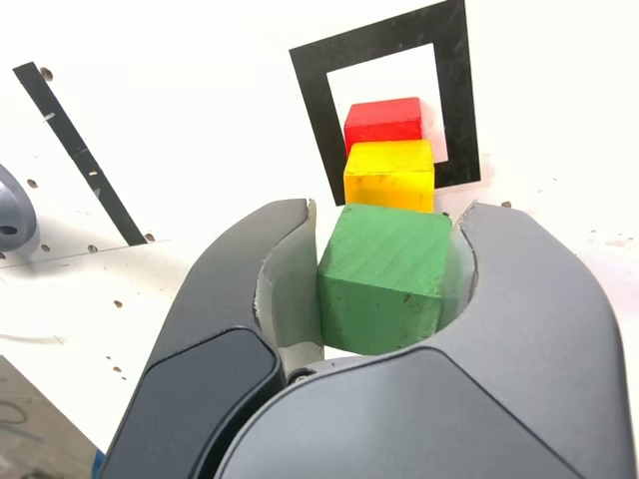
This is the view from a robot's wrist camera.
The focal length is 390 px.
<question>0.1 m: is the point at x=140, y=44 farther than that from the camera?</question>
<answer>Yes</answer>
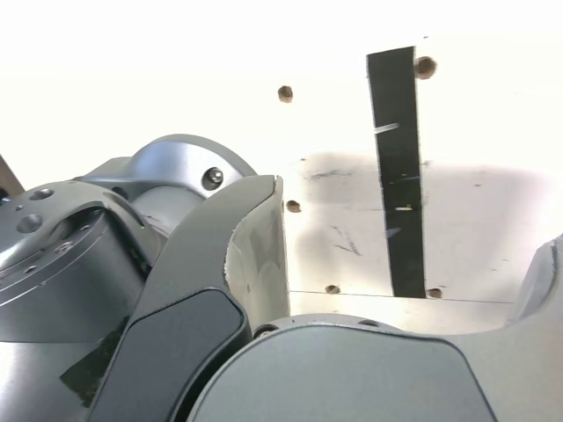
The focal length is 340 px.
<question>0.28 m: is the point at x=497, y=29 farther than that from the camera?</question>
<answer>No</answer>
